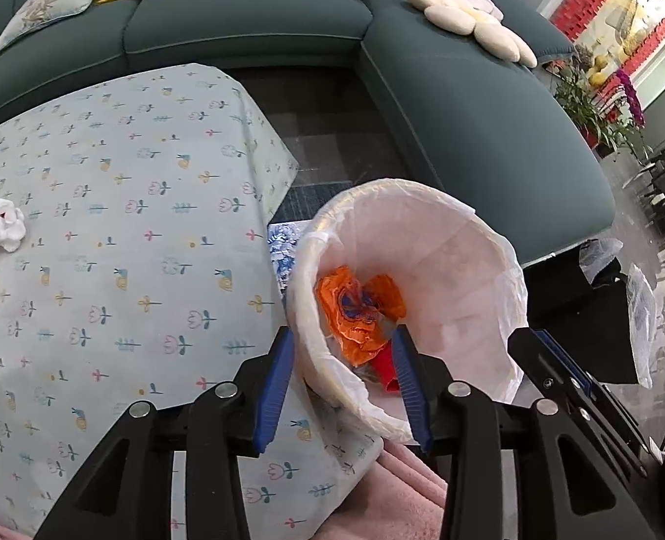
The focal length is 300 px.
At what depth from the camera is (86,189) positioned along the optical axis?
0.761ft

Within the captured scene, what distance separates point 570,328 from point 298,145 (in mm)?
1023

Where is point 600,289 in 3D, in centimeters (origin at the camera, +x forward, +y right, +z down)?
(61.5, 76.7, 7.1)

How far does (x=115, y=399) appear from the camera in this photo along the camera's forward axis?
0.597 ft

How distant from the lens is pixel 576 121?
110.2 cm

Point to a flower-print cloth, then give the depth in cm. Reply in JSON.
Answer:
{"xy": [111, 239], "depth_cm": 22.5}

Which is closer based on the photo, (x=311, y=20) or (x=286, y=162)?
(x=286, y=162)

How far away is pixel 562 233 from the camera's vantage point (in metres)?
0.52

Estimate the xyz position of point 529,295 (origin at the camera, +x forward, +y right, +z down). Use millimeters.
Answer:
(861, 660, 94)

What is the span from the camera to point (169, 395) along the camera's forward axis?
0.649 ft

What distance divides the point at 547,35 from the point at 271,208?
1.44 meters

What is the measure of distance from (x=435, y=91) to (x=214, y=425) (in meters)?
0.68

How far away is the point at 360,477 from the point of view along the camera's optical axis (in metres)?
0.26

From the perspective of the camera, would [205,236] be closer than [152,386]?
No

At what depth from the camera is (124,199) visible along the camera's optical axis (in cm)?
24.1

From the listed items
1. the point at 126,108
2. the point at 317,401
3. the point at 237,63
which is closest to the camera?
the point at 317,401

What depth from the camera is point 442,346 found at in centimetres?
37.6

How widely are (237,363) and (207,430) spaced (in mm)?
167
